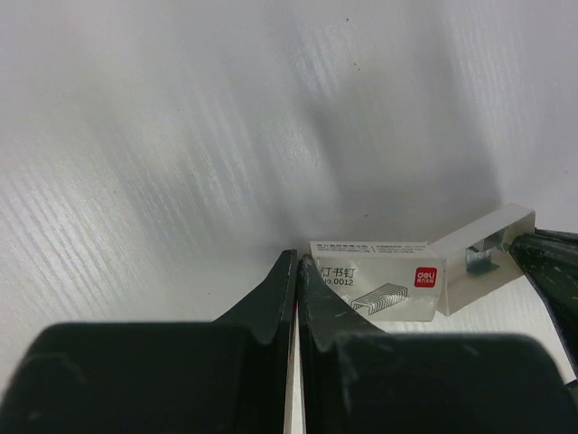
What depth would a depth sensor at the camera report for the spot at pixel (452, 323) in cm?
Around 18.2 centimeters.

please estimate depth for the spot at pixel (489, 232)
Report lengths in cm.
Around 15.2 centimeters.

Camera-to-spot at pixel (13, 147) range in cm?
Around 11.9 centimeters.

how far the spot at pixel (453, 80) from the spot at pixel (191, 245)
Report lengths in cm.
Around 12.7 centimeters.

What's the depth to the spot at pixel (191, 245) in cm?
Around 14.1 centimeters.

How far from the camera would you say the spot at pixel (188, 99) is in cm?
Around 12.6 centimeters.

